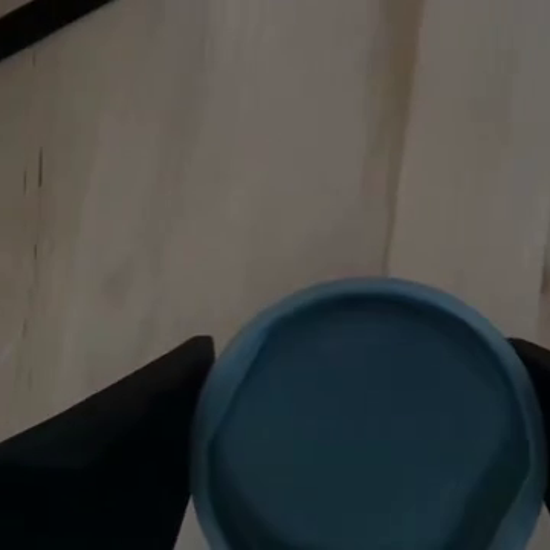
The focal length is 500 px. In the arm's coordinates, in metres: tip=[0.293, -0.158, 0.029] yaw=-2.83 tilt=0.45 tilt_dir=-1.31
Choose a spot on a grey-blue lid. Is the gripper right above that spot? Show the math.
Grey-blue lid: pixel (367, 411)
Where the gripper would land: (366, 366)
Offset right in the picture ≈ -0.001 m
Offset up in the picture ≈ -0.007 m
Picture right, in the arm's axes = (cos(yaw), sin(yaw)) = (cos(-2.83), sin(-2.83)) = (-0.952, -0.307)
Picture up, in the arm's axes = (-sin(yaw), cos(yaw)) = (0.307, -0.952)
Move = offset right * picture right + offset up * picture up = -0.001 * (-0.952, -0.307) + (-0.007) * (0.307, -0.952) = (-0.001, 0.007) m
Goal = tip + move = (0.293, -0.158) + (-0.001, 0.007) = (0.292, -0.151) m
Distance to move = sqrt((-0.001)^2 + 0.007^2) = 0.007 m
Lined up (within 0.02 m)? 0.007 < 0.02, so yes
